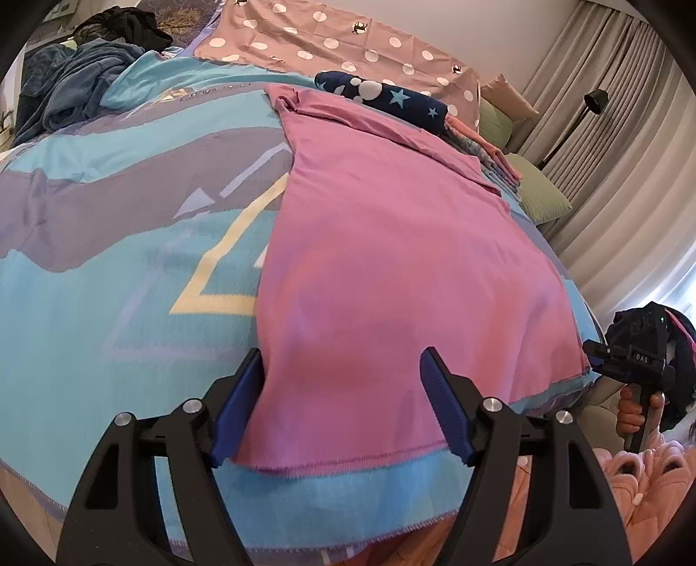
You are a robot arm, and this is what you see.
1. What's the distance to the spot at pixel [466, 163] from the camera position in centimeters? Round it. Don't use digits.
Forty-eight centimetres
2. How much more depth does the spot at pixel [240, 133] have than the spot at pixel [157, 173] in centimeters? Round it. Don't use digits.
Four centimetres
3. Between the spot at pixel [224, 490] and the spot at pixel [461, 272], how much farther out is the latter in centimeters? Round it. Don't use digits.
Eleven centimetres
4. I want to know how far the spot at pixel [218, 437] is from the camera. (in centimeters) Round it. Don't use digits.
Six centimetres
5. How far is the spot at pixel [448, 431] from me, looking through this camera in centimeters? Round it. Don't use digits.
Eight centimetres
